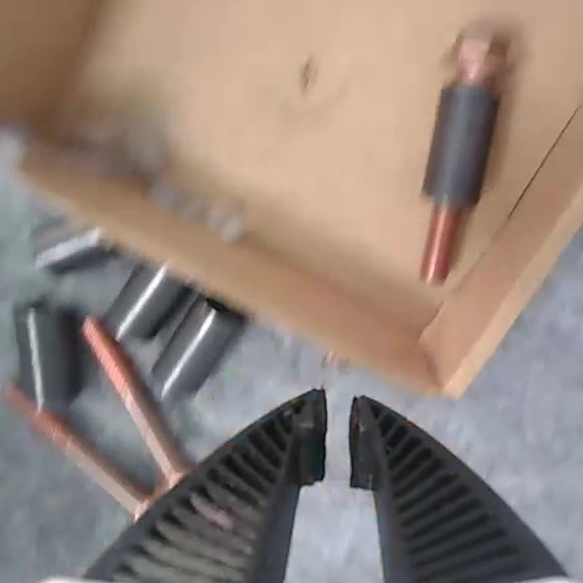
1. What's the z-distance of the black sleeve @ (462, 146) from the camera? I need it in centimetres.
Somewhere near 18.6 cm.
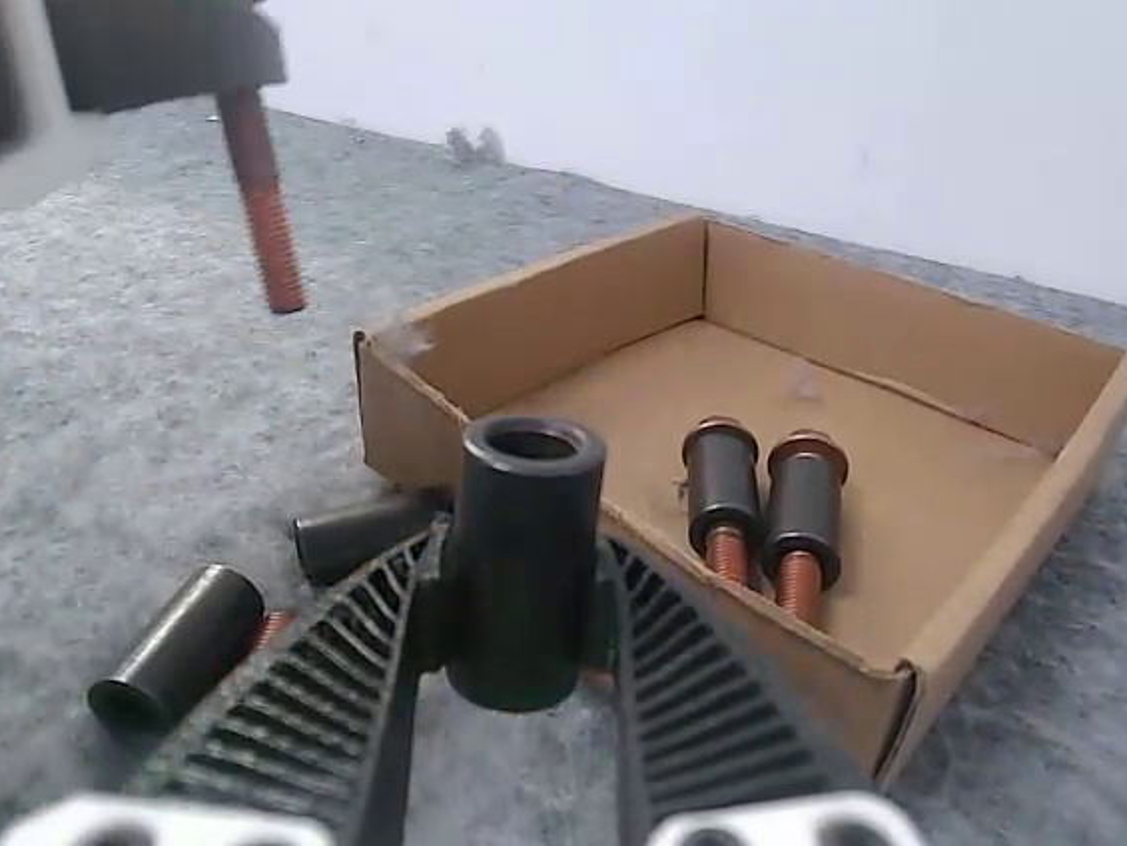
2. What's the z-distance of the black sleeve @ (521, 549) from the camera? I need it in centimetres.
Somewhere near 10.4 cm.
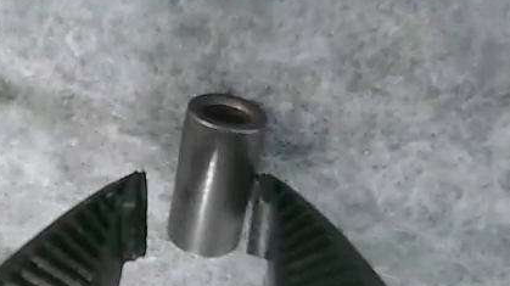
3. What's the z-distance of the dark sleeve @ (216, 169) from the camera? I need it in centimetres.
Somewhere near 11.6 cm.
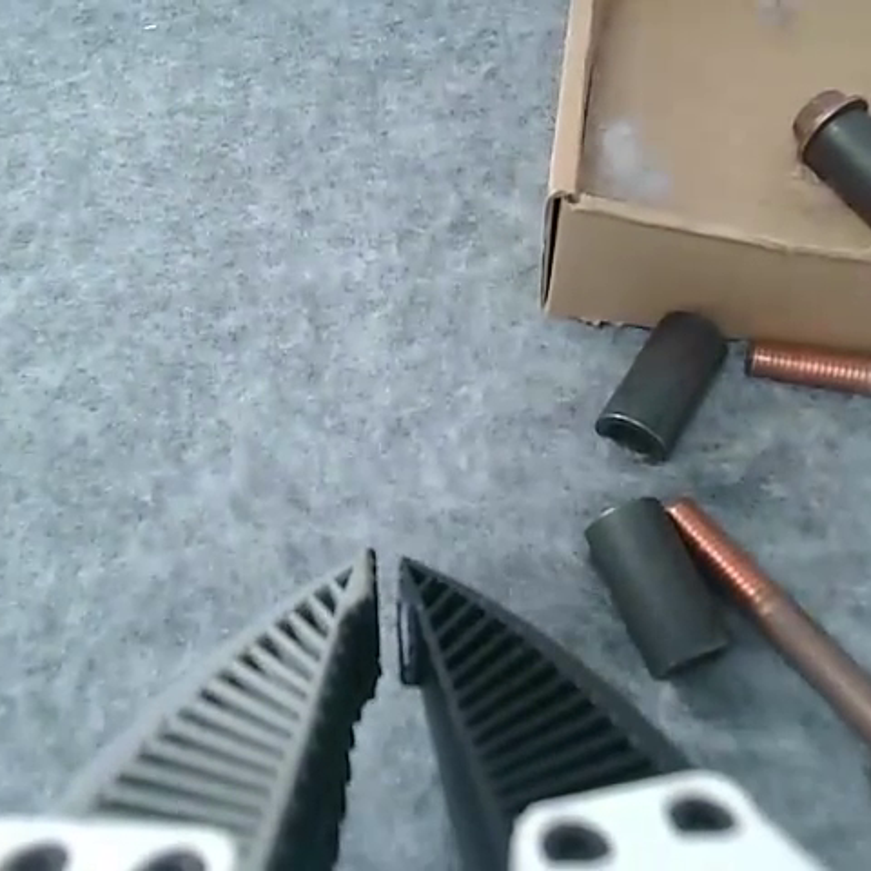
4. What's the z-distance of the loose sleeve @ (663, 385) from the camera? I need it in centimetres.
Somewhere near 17.6 cm.
